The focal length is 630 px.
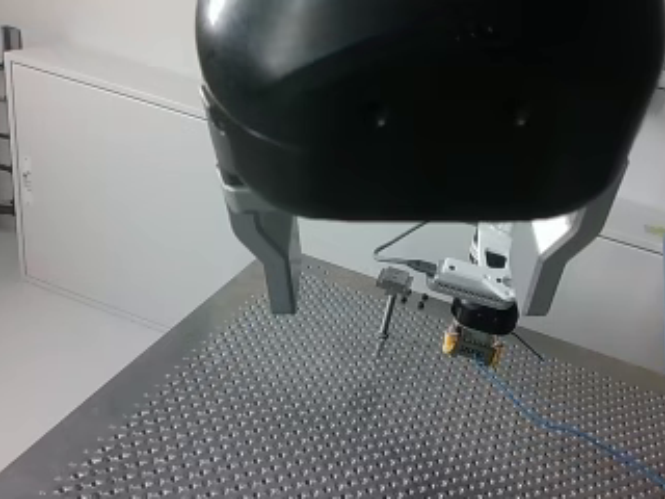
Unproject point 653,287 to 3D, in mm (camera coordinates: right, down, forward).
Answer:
(705, 84, 1359)

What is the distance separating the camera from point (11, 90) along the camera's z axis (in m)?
1.76

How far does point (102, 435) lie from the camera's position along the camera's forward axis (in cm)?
66.1

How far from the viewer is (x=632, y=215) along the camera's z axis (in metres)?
1.50

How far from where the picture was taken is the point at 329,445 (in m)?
0.70

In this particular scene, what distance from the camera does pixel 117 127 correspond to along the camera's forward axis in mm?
1689

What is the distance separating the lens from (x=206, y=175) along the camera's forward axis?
1.65 metres

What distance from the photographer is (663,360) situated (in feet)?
4.62

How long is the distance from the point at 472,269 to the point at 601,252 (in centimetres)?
91.0

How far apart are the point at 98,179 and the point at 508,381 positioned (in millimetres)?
1324

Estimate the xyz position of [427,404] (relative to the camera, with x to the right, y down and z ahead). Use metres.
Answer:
(0.121, 0.198, 0.795)

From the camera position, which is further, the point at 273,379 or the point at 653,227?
the point at 653,227

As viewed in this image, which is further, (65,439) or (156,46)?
(156,46)

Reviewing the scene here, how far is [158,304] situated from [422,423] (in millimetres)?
1284

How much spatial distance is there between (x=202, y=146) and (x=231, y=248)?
280 millimetres

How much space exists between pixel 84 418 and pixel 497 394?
51.1cm

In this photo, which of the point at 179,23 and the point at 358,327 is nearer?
the point at 358,327

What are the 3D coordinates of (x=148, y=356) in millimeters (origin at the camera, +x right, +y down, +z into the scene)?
(-226, 132, 787)

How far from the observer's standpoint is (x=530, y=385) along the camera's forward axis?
867 mm

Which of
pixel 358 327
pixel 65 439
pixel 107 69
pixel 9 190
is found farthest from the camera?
pixel 9 190

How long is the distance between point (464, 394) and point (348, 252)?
78.7 centimetres

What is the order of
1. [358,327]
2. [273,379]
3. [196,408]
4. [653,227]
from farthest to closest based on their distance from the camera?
[653,227]
[358,327]
[273,379]
[196,408]

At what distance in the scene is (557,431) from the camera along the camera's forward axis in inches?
31.11
